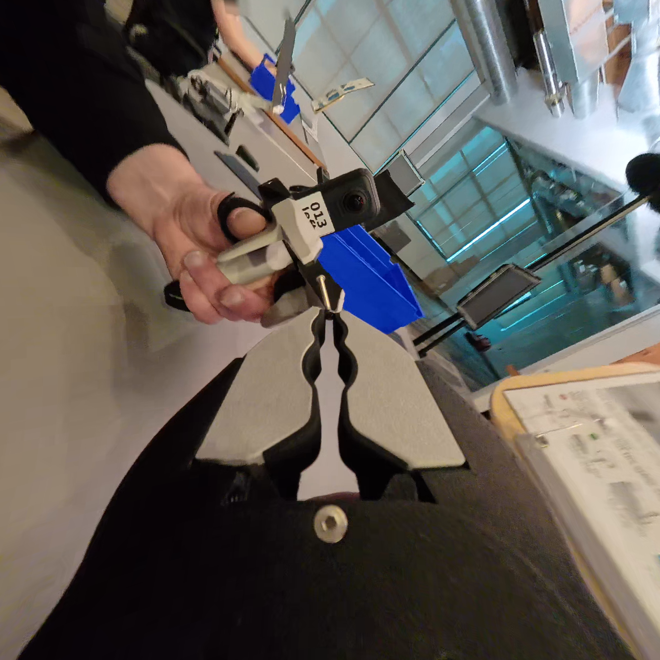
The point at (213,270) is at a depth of 20.6 cm.
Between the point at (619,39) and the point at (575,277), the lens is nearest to the point at (619,39).
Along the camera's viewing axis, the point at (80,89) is 22.7 cm out.
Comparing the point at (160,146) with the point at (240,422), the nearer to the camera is the point at (240,422).
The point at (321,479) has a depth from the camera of 27.4 cm.
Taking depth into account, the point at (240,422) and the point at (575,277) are 594.1 cm apart.
